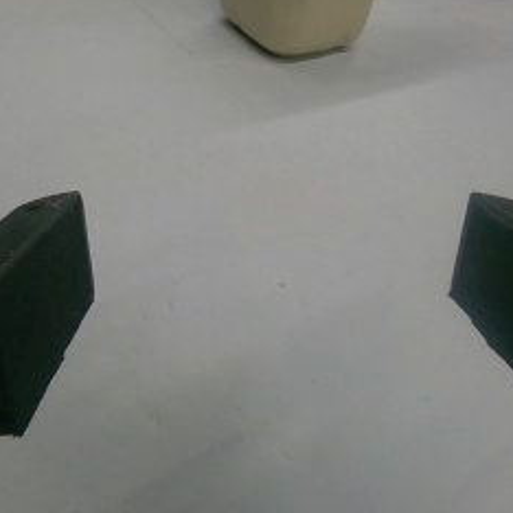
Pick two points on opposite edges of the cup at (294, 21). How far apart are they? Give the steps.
Real size ≈ 8.7 cm
Endpoints: (231, 21), (365, 21)
Apparent size = 365 - 231 = 134 px
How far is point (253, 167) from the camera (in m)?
0.23
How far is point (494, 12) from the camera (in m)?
0.43
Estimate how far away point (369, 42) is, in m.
0.34
